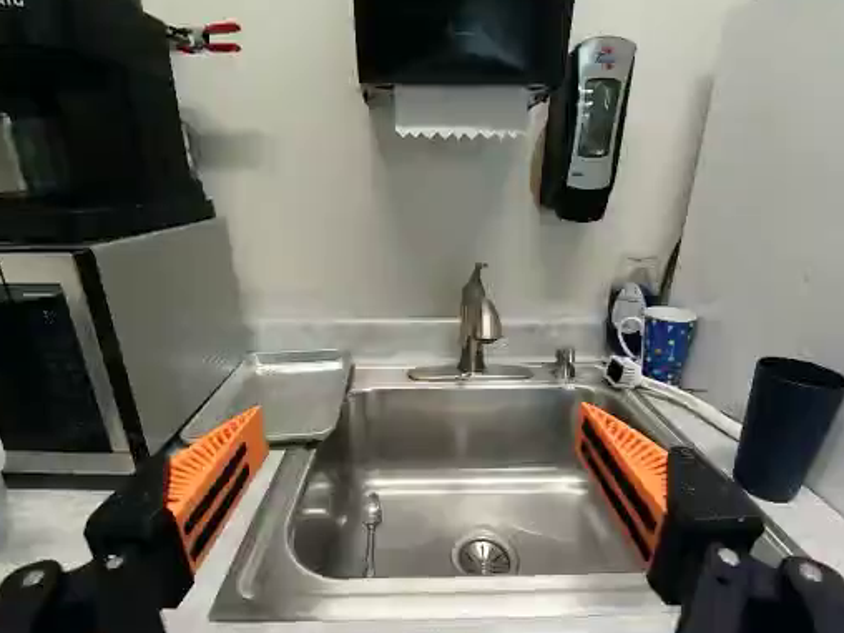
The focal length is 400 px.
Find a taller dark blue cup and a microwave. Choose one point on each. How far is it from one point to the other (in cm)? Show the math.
Taller dark blue cup: at (794, 396), depth ≈ 44.8 cm
Microwave: at (93, 346), depth ≈ 45.1 cm
Gap in the image plane ≈ 80.8 cm
Depth gap = 45.1 - 44.8 = 0.3 cm
Straight-line distance = √(gap in the image plane² + depth gap²) = √(80.8² + 0.3²) = 80.8 cm
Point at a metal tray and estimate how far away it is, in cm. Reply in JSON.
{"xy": [296, 387], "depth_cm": 77.7}
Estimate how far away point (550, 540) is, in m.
0.69
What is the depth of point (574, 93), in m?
0.68
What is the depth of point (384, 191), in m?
0.80
